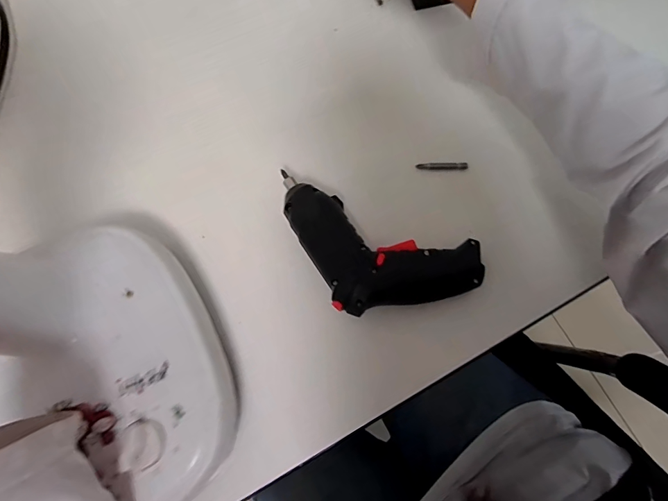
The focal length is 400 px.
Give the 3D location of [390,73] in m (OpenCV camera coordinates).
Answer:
(0.058, -0.177, 0.397)

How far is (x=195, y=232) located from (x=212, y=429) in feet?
0.544

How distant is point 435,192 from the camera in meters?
0.364

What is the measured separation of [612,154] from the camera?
253mm

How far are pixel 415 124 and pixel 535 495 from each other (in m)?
0.386

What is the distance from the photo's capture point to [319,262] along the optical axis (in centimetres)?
32.7

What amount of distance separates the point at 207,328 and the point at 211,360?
2.8 cm

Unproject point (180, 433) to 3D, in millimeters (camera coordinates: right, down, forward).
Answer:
(-102, 122, 281)

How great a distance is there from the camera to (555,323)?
3.342ft

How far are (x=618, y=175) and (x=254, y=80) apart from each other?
1.091ft

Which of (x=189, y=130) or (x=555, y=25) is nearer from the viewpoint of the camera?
(x=555, y=25)

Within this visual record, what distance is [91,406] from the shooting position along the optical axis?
28.7cm

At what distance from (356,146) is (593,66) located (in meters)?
0.197

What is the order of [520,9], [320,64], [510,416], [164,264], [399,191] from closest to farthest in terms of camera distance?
[520,9]
[164,264]
[399,191]
[320,64]
[510,416]

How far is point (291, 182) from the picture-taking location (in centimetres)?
35.1

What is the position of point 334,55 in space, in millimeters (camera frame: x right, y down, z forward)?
(1, -199, 410)

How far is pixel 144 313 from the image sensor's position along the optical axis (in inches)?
11.99

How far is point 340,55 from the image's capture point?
1.344 feet

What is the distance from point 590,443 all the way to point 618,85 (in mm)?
373

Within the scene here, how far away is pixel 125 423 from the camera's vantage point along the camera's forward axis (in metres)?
0.283

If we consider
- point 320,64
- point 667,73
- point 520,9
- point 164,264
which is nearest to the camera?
point 667,73

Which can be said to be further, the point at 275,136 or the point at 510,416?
the point at 510,416

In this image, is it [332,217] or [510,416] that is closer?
[332,217]
